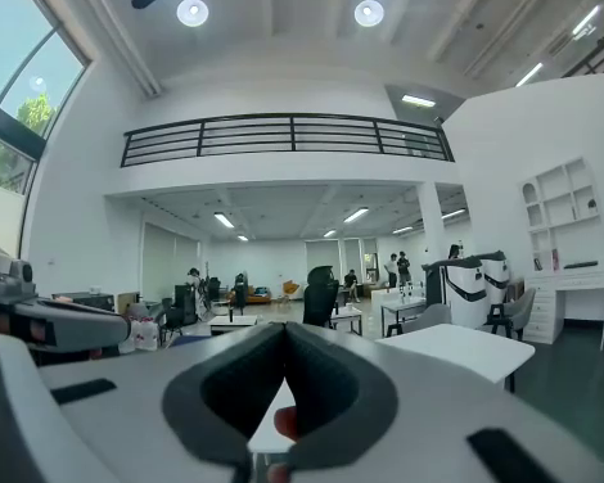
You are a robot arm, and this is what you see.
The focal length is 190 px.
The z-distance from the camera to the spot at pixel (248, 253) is 5.61 m.
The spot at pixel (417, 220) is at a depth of 5.52 m.
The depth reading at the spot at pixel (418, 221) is 5.44 m.
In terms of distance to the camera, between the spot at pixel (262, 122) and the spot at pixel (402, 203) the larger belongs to the spot at pixel (402, 203).
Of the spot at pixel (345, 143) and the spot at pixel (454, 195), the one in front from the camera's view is the spot at pixel (345, 143).
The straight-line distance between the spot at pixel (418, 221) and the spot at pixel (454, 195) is 1.44 m.
